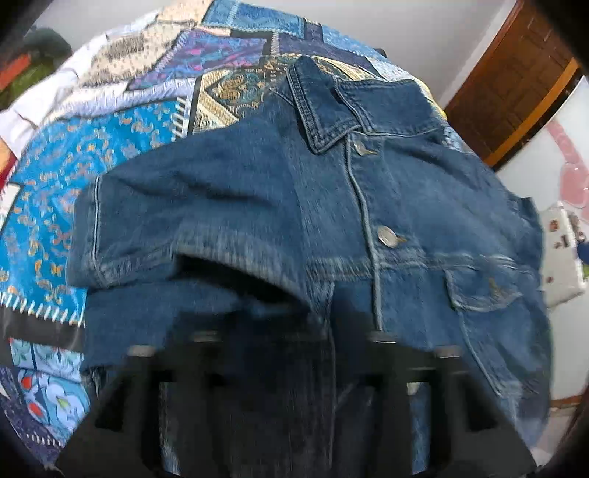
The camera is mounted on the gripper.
How far from the camera would you say point (x=296, y=158) is? -> 16.1 cm
Can you tell how far point (x=260, y=72) is from the camera? -> 19.8 cm
does the camera sit more than 5.6 cm from point (x=158, y=211)
(Y/N) -> Y
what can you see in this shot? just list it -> A denim garment, a patchwork cover under it, the dark gripper in front and part of a brown door.
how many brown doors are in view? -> There is one brown door, at the top right.
Distance of the blue denim jacket near (x=368, y=206) from the lens? -> 14.5 cm
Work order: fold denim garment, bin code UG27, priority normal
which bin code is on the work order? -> The bin code is UG27.
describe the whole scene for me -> A blue denim jacket is spread out on a colourful patchwork cover, with one sleeve folded across. The blurry dark gripper is at the bottom of the frame. A brown door and pale walls show in the background.
